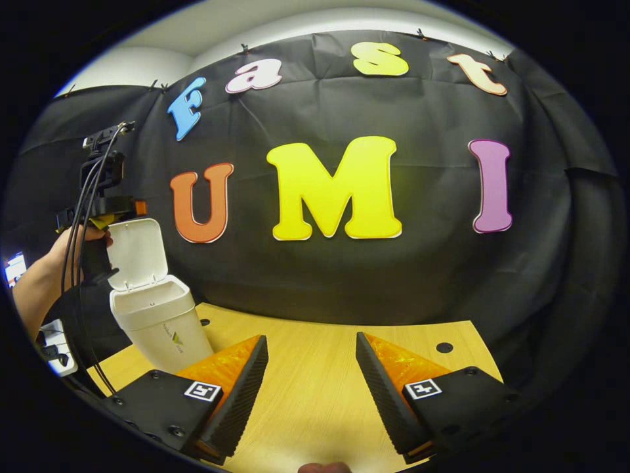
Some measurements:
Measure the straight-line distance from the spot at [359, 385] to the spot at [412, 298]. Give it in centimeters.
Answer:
32.7 centimeters.
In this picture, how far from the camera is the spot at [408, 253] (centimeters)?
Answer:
52.0 centimeters.
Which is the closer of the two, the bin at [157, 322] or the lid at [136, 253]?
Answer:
The bin.
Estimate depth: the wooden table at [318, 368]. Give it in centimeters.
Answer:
45.3 centimeters.
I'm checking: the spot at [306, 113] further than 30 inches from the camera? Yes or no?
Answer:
No.
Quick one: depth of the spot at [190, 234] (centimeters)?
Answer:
66.6 centimeters.
